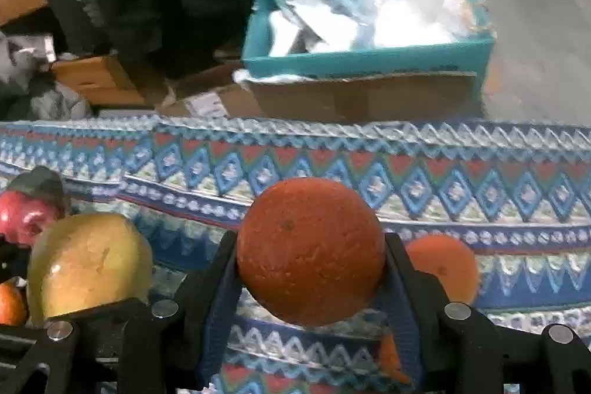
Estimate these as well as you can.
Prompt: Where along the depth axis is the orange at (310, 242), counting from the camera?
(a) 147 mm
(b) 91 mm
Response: b

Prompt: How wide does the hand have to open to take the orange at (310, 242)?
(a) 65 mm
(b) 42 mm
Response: b

